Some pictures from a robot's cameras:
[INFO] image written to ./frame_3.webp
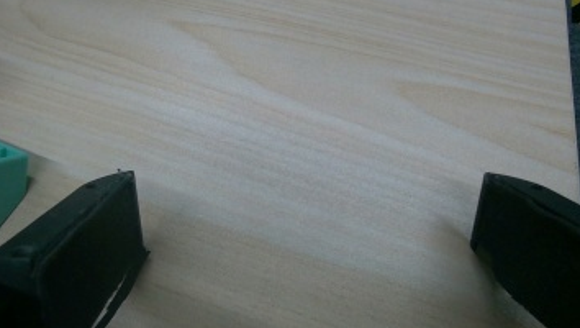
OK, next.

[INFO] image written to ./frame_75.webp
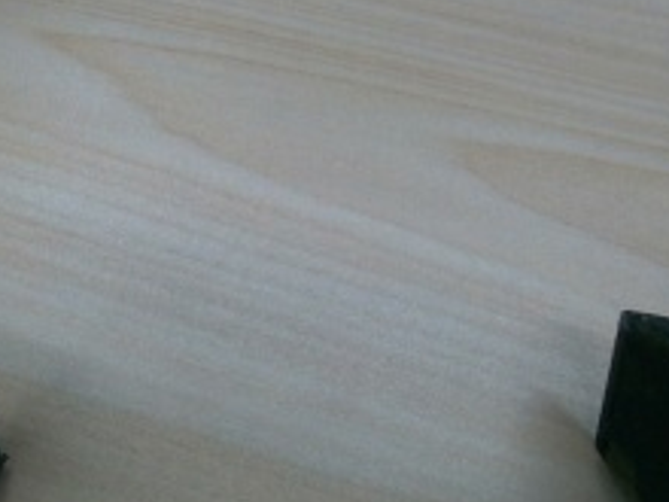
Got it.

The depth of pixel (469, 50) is 5.7 inches.
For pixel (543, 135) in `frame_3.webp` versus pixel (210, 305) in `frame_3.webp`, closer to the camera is pixel (210, 305) in `frame_3.webp`.
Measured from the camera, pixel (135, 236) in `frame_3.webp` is 3.2 inches away.
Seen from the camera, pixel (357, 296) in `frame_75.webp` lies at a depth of 4.4 inches.
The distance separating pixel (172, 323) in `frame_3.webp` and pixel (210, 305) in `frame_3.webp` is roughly 0.4 inches.
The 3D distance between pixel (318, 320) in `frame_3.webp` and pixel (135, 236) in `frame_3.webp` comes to 1.9 inches.
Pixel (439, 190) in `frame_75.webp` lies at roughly 4.9 inches from the camera.
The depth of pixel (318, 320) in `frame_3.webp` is 3.5 inches.
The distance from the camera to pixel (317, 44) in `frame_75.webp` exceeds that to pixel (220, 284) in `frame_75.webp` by 1.2 inches.
